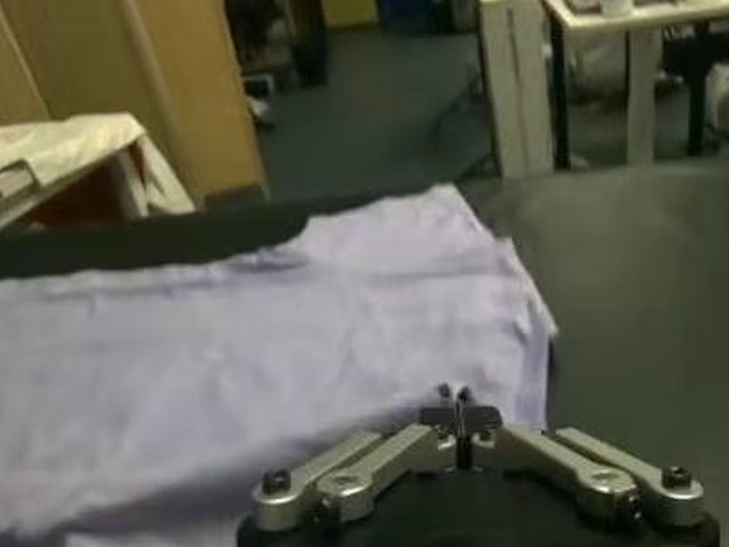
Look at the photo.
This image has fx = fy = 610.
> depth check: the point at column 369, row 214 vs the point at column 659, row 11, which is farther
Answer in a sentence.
When the point at column 369, row 214 and the point at column 659, row 11 are compared by camera distance, the farther is the point at column 659, row 11.
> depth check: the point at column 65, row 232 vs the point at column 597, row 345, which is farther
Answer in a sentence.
When the point at column 65, row 232 and the point at column 597, row 345 are compared by camera distance, the farther is the point at column 65, row 232.
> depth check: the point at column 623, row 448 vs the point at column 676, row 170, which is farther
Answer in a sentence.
When the point at column 623, row 448 and the point at column 676, row 170 are compared by camera distance, the farther is the point at column 676, row 170.
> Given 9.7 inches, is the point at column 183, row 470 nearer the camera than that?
No
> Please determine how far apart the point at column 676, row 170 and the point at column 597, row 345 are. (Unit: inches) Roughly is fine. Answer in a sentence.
The estimated distance from the point at column 597, row 345 to the point at column 676, row 170 is 11 inches.
